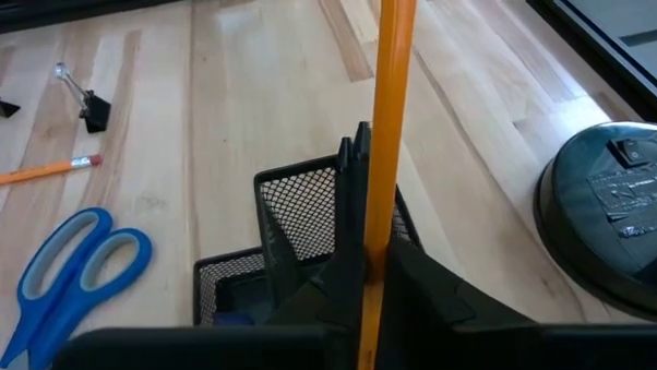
Laterally, the small black binder clip at column 95, row 108 lies away from the gripper tips by 22.8 cm to the left.
To center on the orange pencil at column 83, row 162, the arm must translate left.
According to the wrist camera, the small black binder clip at column 95, row 108 sits relative to the claw's center line at 1.9 cm up.
The approach depth from the fingertips to the small black binder clip at column 95, row 108 is about 21.3 cm.
The range from the camera to the orange pencil at column 83, row 162 is 28.1 cm.
